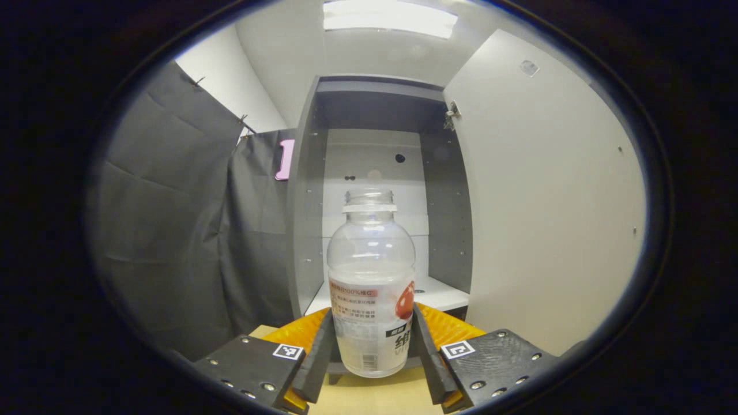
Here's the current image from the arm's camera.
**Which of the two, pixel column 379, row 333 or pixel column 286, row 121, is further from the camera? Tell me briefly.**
Pixel column 286, row 121 is farther.

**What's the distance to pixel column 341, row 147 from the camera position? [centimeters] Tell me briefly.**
Approximately 65.2 centimetres.

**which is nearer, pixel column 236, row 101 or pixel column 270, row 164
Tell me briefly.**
Pixel column 270, row 164, I think.

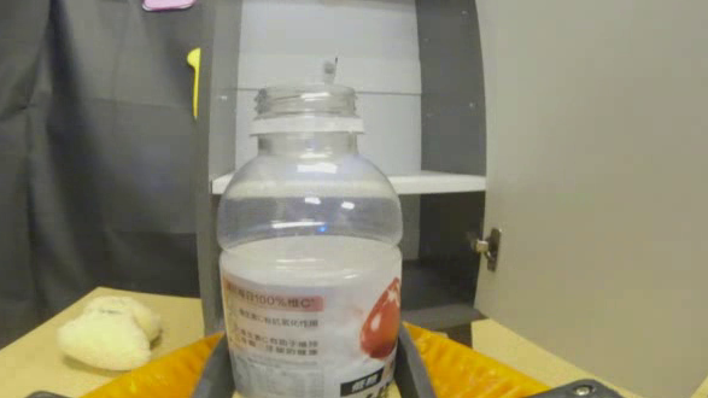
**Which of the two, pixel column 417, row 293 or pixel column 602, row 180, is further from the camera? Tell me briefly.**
Pixel column 417, row 293 is farther.

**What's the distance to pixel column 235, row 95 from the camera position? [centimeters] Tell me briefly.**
Approximately 62.3 centimetres.

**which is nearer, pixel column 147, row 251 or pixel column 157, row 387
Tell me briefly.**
Pixel column 157, row 387, I think.

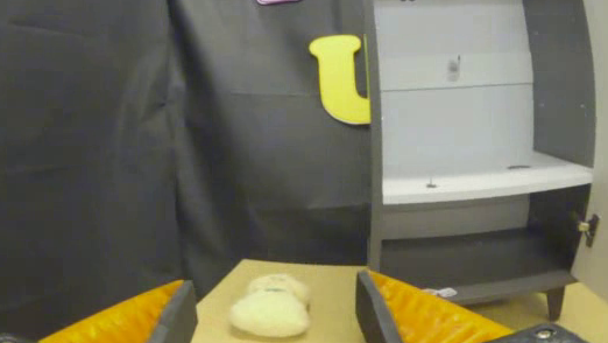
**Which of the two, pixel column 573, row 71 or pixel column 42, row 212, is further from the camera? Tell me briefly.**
Pixel column 42, row 212 is farther.

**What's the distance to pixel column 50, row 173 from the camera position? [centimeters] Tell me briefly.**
Approximately 78.5 centimetres.

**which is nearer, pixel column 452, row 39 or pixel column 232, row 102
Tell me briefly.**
Pixel column 452, row 39, I think.

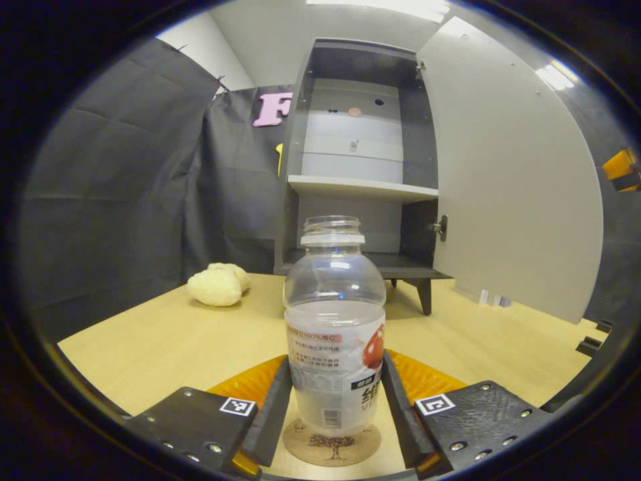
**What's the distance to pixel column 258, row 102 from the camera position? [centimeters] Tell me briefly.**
Approximately 110.7 centimetres.

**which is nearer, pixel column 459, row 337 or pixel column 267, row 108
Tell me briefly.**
Pixel column 459, row 337, I think.

